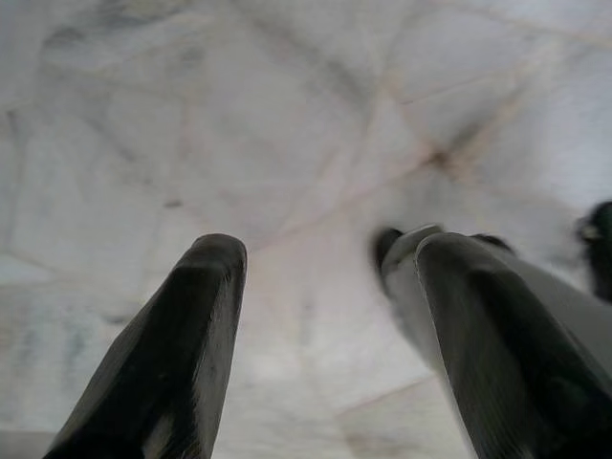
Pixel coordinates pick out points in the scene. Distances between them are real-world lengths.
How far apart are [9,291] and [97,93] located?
0.486 m

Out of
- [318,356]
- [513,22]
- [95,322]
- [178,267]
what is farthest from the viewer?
[95,322]

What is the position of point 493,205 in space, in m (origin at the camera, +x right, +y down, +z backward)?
(0.287, -0.042, -0.612)

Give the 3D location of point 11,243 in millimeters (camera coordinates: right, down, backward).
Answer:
(-675, 25, -873)

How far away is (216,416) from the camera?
7.7cm

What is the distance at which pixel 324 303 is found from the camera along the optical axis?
2.227 feet

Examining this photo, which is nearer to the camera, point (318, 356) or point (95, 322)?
point (318, 356)

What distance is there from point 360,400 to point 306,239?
0.298m

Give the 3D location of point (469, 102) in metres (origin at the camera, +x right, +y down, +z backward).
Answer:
(0.244, -0.200, -0.600)

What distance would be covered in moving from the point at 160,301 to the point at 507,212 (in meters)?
0.638

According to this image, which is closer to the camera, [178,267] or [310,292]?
[178,267]

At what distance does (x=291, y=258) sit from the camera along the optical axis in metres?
0.681

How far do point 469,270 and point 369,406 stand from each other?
67.9cm

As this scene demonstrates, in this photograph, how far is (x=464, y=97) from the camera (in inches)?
23.64

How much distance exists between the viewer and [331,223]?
2.168ft

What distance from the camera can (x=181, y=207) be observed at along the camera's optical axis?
71.2 cm

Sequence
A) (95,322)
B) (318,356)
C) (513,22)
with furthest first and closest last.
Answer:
(95,322)
(318,356)
(513,22)

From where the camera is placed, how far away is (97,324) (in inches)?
32.21

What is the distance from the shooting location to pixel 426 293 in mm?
101

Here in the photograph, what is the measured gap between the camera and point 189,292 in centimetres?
6.9

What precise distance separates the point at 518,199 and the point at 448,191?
105 millimetres

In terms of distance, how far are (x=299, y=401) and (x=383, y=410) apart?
15.1 cm

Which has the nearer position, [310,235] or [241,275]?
[241,275]
